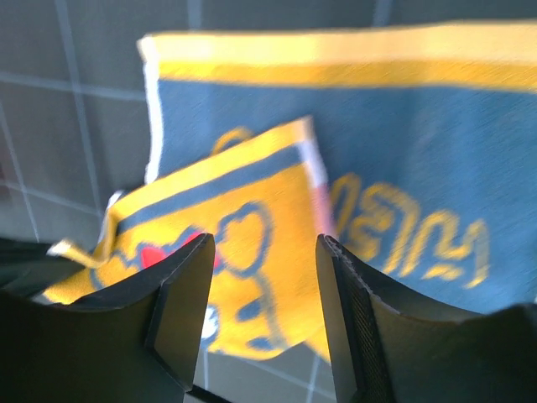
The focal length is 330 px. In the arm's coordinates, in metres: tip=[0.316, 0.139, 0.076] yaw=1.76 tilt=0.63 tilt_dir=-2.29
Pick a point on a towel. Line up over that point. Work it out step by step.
Towel: at (258, 193)
Where the gripper would land: (296, 206)
Offset right in the picture: about -0.025 m
Offset up in the picture: about 0.003 m
Picture right, in the arm's axes = (cos(yaw), sin(yaw)) = (cos(1.76), sin(1.76)) = (-0.188, 0.982)
Picture up, in the arm's axes = (-sin(yaw), cos(yaw)) = (-0.982, -0.188)
Move = offset right * picture right + offset up * picture up = -0.025 * (-0.188, 0.982) + 0.003 * (-0.982, -0.188) = (0.002, -0.025) m
New position = tip + move = (0.316, 0.139) + (0.002, -0.025) = (0.318, 0.114) m
Length of the move = sqrt(0.002^2 + (-0.025)^2) = 0.025 m
Lined up before moving (within 0.02 m)? 0.025 >= 0.02, so no
